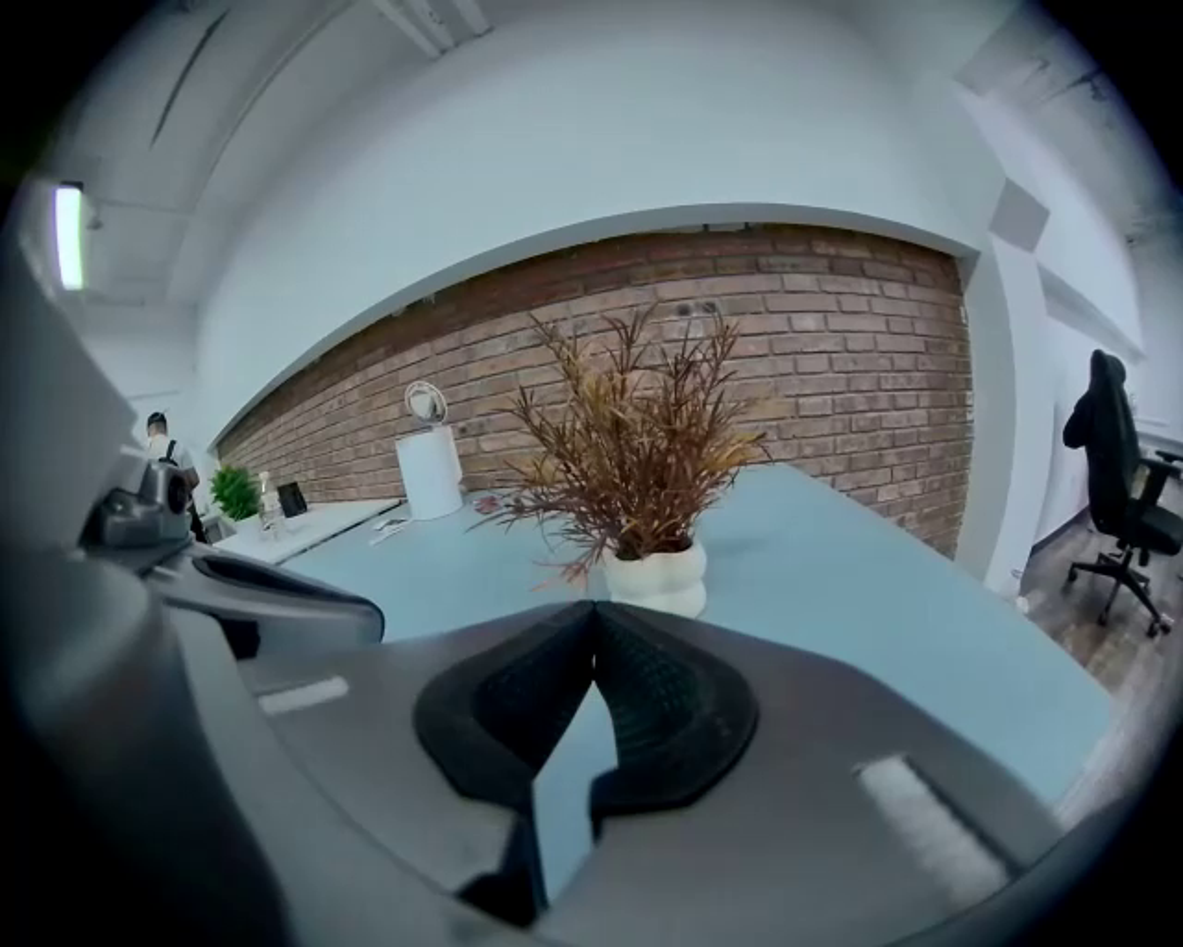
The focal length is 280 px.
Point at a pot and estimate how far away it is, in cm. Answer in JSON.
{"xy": [657, 578], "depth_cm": 21.4}
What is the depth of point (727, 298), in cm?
62.6
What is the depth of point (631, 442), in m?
0.178
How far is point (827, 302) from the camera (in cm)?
57.0
